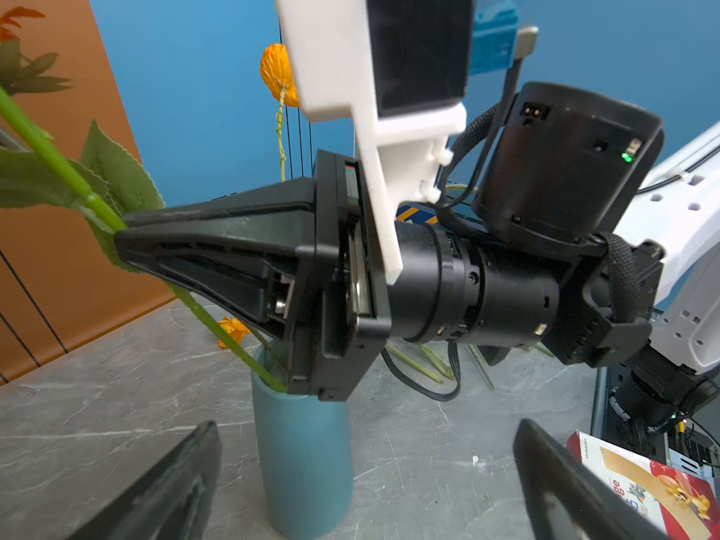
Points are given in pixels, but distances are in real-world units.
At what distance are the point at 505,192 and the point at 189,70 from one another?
0.609 meters

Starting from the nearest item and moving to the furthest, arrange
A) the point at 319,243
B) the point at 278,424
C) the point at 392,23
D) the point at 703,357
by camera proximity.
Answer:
1. the point at 392,23
2. the point at 319,243
3. the point at 278,424
4. the point at 703,357

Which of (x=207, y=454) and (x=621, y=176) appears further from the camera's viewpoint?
(x=621, y=176)

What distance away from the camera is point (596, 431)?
17.15 inches

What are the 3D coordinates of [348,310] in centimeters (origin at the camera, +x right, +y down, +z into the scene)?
(-0.4, 1.4, 11.2)

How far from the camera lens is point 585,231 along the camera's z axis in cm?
13.1

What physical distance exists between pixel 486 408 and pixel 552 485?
0.435 meters

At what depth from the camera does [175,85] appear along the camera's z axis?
522 millimetres

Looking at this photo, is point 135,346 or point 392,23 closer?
point 392,23

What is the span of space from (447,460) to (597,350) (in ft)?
0.996

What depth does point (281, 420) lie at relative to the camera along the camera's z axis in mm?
232

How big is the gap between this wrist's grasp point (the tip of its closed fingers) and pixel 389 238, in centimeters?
6.0

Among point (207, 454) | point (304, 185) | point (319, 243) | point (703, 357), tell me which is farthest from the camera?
point (703, 357)

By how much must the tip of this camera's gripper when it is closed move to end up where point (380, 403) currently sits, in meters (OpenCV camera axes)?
(0.029, 0.140, 0.366)

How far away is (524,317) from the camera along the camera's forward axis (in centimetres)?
15.4

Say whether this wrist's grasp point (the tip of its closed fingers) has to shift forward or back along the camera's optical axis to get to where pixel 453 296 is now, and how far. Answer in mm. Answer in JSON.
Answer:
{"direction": "forward", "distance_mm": 46}

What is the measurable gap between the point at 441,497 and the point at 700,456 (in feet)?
1.253

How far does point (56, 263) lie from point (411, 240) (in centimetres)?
60.7

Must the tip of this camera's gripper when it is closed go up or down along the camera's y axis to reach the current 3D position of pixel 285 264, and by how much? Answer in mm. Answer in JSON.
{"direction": "up", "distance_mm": 51}

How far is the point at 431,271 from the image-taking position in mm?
138

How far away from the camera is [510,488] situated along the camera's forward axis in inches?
14.88

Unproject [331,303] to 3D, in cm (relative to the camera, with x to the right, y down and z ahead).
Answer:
(-1.1, 1.2, 11.9)

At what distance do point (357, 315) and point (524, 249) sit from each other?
8.9 centimetres

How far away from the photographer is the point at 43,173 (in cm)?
10.6

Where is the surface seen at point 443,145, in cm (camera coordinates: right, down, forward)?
(2.7, -3.8, 9.7)

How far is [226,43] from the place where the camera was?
55.9 cm

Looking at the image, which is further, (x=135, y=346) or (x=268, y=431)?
(x=135, y=346)
